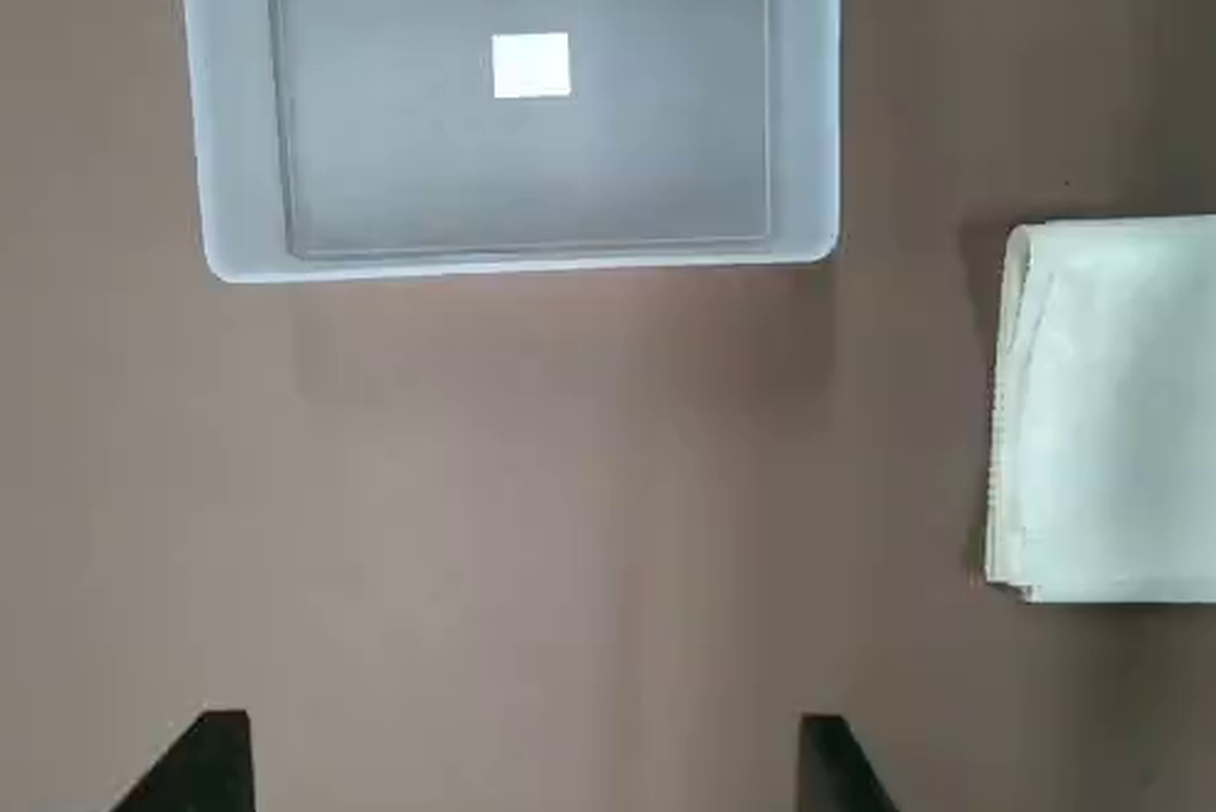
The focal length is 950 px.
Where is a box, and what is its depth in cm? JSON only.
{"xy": [527, 67], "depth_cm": 56.4}
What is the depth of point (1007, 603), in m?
0.61
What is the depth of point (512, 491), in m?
0.60
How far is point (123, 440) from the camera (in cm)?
59.6
